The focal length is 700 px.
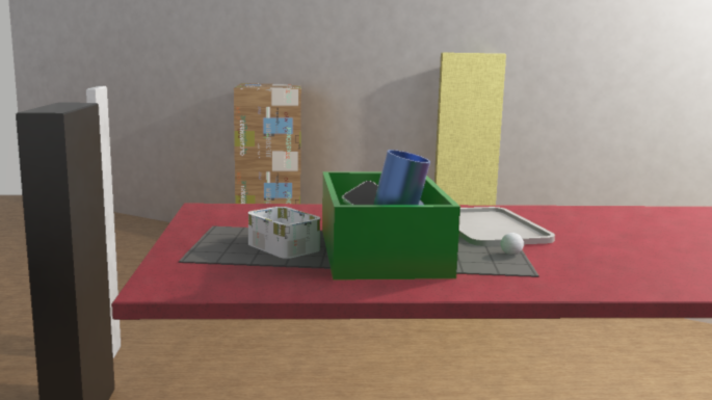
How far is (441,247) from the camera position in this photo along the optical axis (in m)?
1.116

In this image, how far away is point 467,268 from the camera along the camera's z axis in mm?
1175

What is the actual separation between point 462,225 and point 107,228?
68.93 inches

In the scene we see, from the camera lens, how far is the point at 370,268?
111.1 cm

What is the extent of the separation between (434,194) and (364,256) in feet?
0.691

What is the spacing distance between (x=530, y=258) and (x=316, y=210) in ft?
1.690

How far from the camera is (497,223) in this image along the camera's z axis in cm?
146.4

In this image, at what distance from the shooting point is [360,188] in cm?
124.1

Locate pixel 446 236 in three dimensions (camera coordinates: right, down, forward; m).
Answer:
(0.144, 0.058, 1.113)

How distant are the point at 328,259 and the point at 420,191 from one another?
0.200 metres

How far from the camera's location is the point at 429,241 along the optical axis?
1.112m

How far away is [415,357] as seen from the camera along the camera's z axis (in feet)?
9.563

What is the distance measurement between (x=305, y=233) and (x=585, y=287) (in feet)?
1.542

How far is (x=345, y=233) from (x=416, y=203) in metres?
0.132

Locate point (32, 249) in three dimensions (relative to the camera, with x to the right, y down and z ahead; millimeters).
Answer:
(-971, 150, 2068)

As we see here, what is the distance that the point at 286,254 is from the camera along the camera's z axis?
120.3cm

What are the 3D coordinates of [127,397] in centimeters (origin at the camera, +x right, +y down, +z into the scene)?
(-83.4, 72.1, 252.0)

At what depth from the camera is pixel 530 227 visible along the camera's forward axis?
4.719 feet
